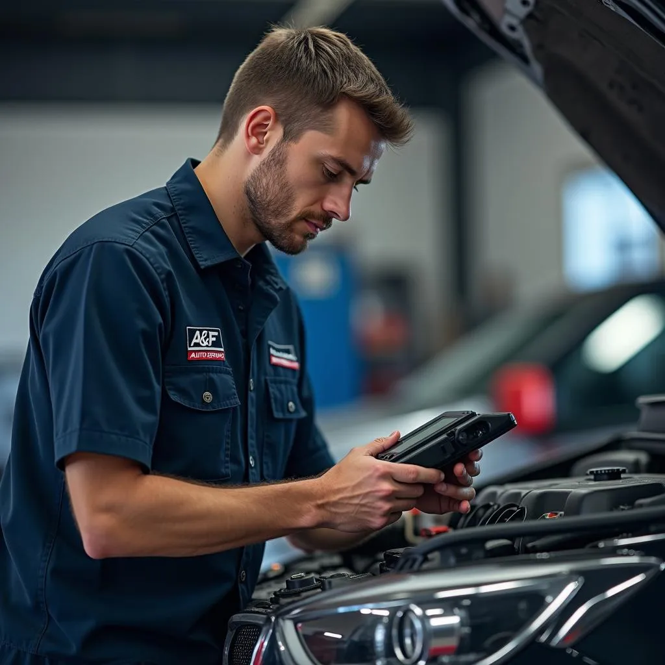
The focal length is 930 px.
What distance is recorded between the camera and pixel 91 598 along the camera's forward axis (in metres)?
1.34

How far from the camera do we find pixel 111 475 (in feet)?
4.03

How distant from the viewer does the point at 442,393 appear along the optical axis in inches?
163

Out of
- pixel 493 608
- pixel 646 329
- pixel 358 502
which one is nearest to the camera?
pixel 493 608

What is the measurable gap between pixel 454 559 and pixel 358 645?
0.16 metres

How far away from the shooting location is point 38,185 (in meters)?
10.0

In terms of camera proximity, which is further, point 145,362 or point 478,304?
point 478,304

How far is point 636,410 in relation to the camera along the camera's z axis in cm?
365

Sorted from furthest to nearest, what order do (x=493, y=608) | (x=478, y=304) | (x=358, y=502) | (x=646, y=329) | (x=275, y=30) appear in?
1. (x=478, y=304)
2. (x=646, y=329)
3. (x=275, y=30)
4. (x=358, y=502)
5. (x=493, y=608)

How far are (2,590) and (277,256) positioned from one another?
24.8 feet

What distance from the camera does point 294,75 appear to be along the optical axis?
150cm

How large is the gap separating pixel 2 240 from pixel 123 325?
29.9 feet

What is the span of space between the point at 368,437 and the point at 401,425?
190mm

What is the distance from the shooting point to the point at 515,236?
33.3ft

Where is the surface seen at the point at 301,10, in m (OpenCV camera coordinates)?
(-0.28, -2.95, 8.51)

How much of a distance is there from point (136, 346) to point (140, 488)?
7.7 inches

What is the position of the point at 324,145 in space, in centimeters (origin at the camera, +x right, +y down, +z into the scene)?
(-1, -30, 148)

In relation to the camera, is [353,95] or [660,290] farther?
[660,290]

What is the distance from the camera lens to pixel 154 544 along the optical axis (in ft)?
4.10

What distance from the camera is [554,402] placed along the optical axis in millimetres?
3697

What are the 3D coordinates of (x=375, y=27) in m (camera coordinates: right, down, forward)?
(0.44, -3.16, 9.62)

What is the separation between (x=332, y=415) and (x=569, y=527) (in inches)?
134

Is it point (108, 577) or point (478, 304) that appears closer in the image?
point (108, 577)
